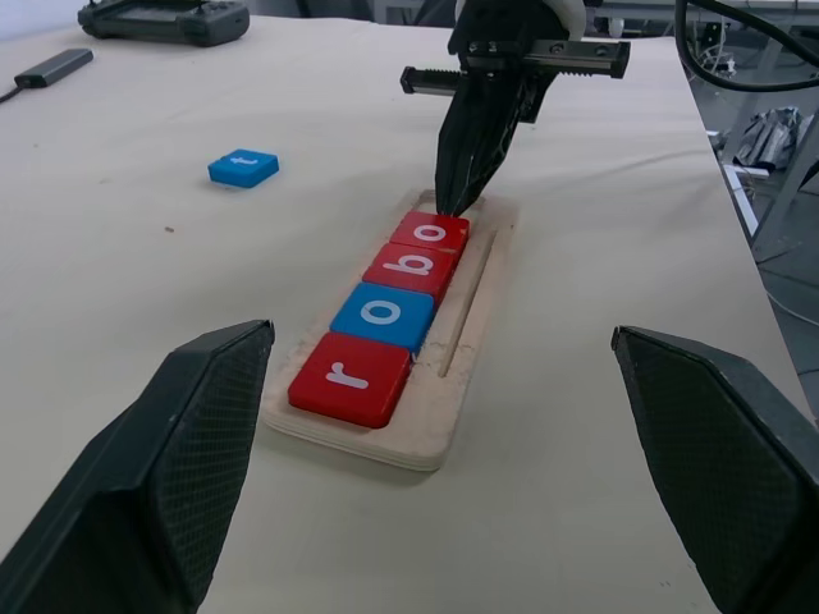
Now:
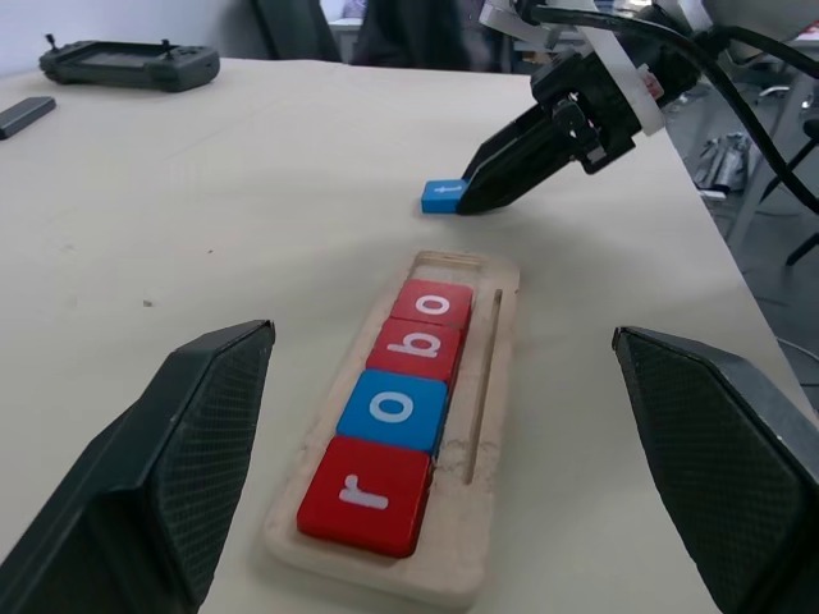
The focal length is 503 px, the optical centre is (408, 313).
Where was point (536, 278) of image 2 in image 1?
[536, 218]
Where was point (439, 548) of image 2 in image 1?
[410, 423]
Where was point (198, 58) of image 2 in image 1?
[228, 13]
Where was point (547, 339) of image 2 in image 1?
[539, 271]
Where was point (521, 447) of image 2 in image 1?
[501, 357]
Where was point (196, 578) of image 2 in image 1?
on the gripper
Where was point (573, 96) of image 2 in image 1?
moved
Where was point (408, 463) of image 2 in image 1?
[389, 354]
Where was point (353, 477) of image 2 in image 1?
[339, 364]
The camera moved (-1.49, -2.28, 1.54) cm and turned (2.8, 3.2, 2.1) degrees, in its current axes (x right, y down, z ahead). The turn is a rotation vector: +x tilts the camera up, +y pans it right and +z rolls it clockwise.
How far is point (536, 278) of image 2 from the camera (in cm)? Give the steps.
In image 1: (536, 218)
Lens distortion: small
Without the rotation = (536, 218) rotated by (-2.8, -3.2, -2.1) degrees = (503, 240)
Shift in y = 240 - 278 = -38 px
Pixels from centre = 240 - 313 = -73 px
Depth = (focal length * move down - pixels from centre * move ahead) / shift = (503 * (-2.28) - (-73) * 1.54) / (-38) = (-1146.84 - (-112.42)) / (-38) = -1034.42 / (-38) = 27.2 cm
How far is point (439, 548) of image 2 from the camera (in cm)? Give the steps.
In image 1: (410, 423)
Lens distortion: small
Without the rotation = (410, 423) rotated by (-2.8, -3.2, -2.1) degrees = (386, 450)
Shift in y = 450 - 548 = -98 px
Pixels from centre = 450 - 313 = 137 px
Depth = (focal length * move down - pixels from centre * move ahead) / shift = (503 * (-2.28) - 137 * 1.54) / (-98) = (-1146.84 - 210.98) / (-98) = -1357.82 / (-98) = 13.9 cm
